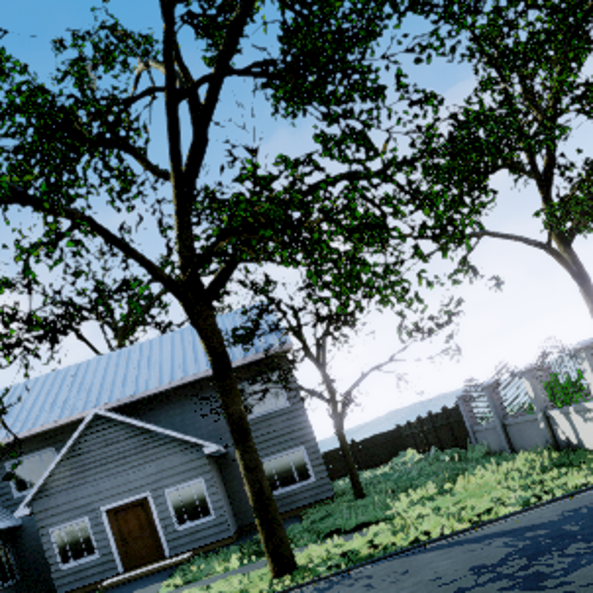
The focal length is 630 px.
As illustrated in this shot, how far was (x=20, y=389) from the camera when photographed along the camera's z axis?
27169 mm

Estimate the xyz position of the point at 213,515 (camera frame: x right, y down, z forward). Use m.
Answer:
(-2.74, 7.20, 19.46)

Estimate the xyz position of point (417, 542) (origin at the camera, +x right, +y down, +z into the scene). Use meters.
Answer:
(2.21, 4.54, 10.97)

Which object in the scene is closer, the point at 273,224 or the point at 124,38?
the point at 273,224

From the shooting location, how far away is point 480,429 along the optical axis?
22.7m

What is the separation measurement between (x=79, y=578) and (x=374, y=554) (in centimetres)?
1228

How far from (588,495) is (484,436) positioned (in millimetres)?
12453

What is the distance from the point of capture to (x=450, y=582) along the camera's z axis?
757 centimetres

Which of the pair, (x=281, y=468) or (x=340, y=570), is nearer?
(x=340, y=570)

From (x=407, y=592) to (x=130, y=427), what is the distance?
47.0ft

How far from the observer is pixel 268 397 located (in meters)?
23.6

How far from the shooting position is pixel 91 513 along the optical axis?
1936cm

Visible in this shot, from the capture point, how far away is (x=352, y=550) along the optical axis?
12029 mm

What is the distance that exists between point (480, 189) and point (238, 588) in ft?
67.8

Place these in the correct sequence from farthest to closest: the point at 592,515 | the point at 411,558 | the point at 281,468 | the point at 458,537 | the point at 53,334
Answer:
the point at 53,334 → the point at 281,468 → the point at 458,537 → the point at 411,558 → the point at 592,515

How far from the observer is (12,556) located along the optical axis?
69.4 ft

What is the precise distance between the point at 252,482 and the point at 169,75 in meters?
7.62

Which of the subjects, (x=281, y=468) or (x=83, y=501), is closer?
(x=83, y=501)

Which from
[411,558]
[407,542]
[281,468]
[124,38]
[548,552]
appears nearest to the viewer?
[548,552]

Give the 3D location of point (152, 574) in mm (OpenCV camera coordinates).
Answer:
(-4414, 8488, 17721)

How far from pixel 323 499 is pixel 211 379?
6.21 m

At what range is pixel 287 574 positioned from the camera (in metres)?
11.4

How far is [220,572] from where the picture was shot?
14.3 metres
